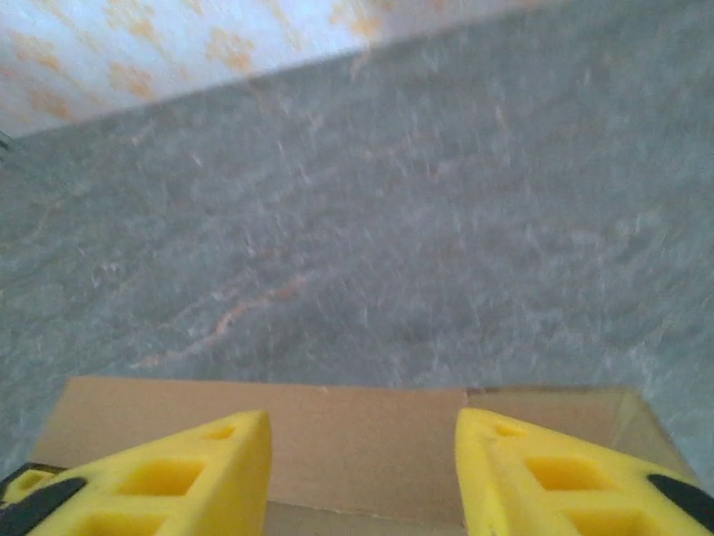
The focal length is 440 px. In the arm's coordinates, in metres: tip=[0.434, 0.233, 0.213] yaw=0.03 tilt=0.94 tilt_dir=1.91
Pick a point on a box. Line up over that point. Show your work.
Box: at (363, 457)
Spot straight below the gripper: (430, 440)
Offset right in the picture ≈ -0.022 m
Offset up in the picture ≈ -0.004 m
Picture right, in the arm's axes = (cos(yaw), sin(yaw)) = (cos(0.03), sin(0.03)) = (1.000, 0.030)
Picture up, in the arm's axes = (-sin(yaw), cos(yaw)) = (-0.030, 1.000)
Move = offset right · picture right + offset up · picture up = -0.022 · (1.000, 0.030) + (-0.004) · (-0.030, 1.000) = (-0.022, -0.005) m
Target = tip + move = (0.434, 0.233) + (-0.022, -0.005) = (0.412, 0.228) m
Distance to move = √((-0.022)² + (-0.005)²) = 0.023 m
Lined up before the move (within 0.02 m)? 0.023 ≥ 0.02, so no
